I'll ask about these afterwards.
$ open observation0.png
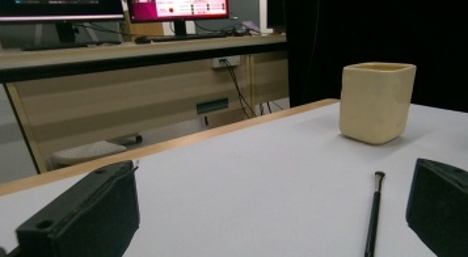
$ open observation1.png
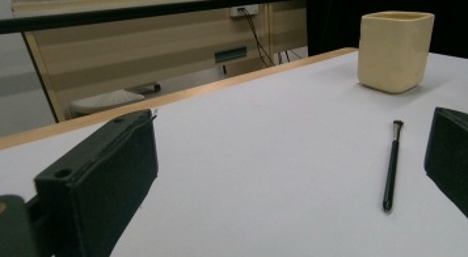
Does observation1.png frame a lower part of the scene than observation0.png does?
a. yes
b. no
a. yes
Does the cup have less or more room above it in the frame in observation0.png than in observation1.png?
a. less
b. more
b. more
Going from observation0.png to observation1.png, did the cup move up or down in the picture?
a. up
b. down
a. up
